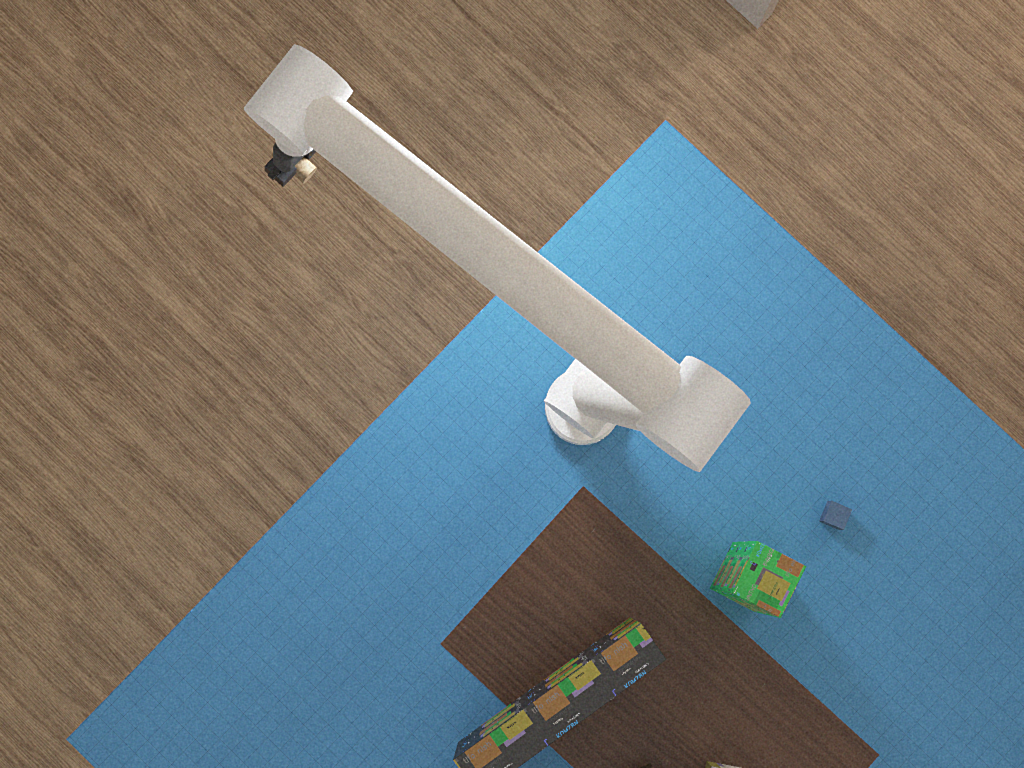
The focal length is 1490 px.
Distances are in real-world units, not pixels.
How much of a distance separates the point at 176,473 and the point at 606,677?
49.79 inches

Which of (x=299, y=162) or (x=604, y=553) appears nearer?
(x=299, y=162)

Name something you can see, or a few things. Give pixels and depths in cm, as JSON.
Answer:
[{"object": "block", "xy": [835, 515], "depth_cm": 202.7}]

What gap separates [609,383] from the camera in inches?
58.81

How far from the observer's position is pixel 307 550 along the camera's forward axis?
2.05 meters

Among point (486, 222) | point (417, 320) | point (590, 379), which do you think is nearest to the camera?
point (486, 222)

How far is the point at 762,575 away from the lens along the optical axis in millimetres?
1842

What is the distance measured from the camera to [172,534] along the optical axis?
2.84 metres

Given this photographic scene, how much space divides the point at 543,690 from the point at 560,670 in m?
0.10

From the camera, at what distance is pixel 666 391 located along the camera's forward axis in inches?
57.59

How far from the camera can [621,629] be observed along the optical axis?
76.96 inches

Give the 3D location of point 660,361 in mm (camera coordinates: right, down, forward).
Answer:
(146, -22, 1474)

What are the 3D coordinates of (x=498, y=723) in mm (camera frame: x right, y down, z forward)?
(-17, 428, 1886)

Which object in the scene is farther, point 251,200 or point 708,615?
point 251,200

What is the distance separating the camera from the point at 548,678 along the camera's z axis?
6.562 feet

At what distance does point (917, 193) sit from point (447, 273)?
928 mm

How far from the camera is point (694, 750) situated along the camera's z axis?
2.02 m

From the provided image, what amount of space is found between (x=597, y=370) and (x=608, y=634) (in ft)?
2.07
